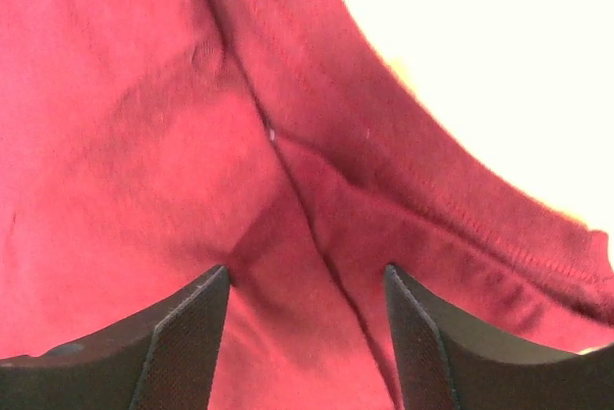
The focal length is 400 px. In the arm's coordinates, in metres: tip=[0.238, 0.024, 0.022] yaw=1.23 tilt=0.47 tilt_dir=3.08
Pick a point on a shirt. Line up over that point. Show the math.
Shirt: pixel (125, 129)
Where the gripper would land: (306, 268)
Offset right in the picture ≈ -0.061 m
Offset up in the picture ≈ 0.054 m
Picture right, in the arm's axes = (cos(yaw), sin(yaw)) = (cos(1.23), sin(1.23)) = (0.334, 0.942)
Picture up, in the arm's axes = (-sin(yaw), cos(yaw)) = (-0.942, 0.334)
Move = offset right × picture right + offset up × picture up = -0.061 × (0.334, 0.942) + 0.054 × (-0.942, 0.334) = (-0.071, -0.039) m
New position = tip + move = (0.238, 0.024) + (-0.071, -0.039) = (0.167, -0.015) m
Length of the move = √((-0.071)² + (-0.039)²) = 0.081 m
Lined up before the move (within 0.02 m)? 0.081 ≥ 0.02, so no
